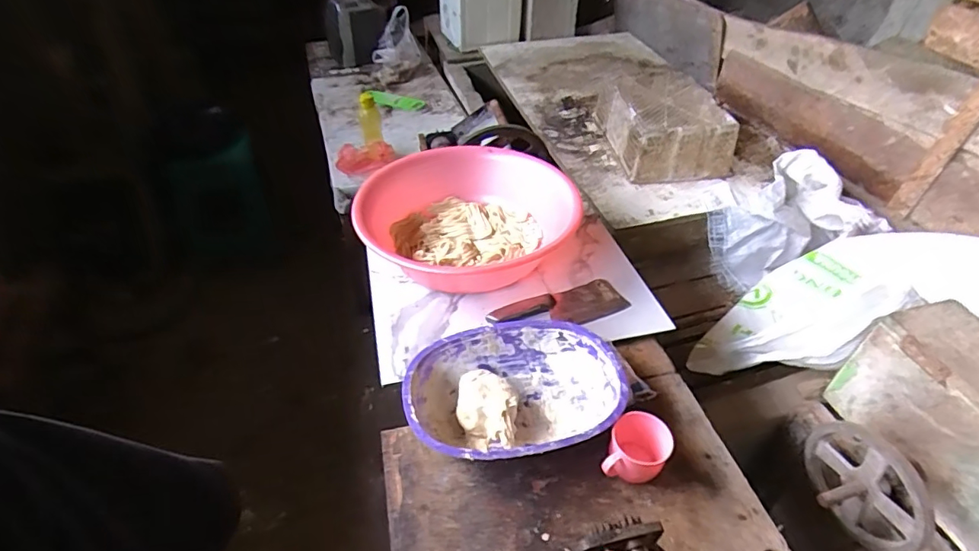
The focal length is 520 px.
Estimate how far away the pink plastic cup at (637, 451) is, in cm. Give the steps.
Endpoints: (650, 413), (629, 483)
Actual size ≈ 9.6 cm
Size in pixels = √((650 - 629)² + (483 - 413)²) = 73 px
Distance from the camera = focal length × actual size / size in pixels = 520 × 9.6 / 73 = 68.4 cm
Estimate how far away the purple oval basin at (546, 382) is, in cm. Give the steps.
Endpoints: (403, 411), (625, 371)
Actual size ≈ 32.4 cm
Size in pixels = √((625 - 403)² + (411 - 371)²) = 226 px
Distance from the camera = focal length × actual size / size in pixels = 520 × 32.4 / 226 = 74.5 cm
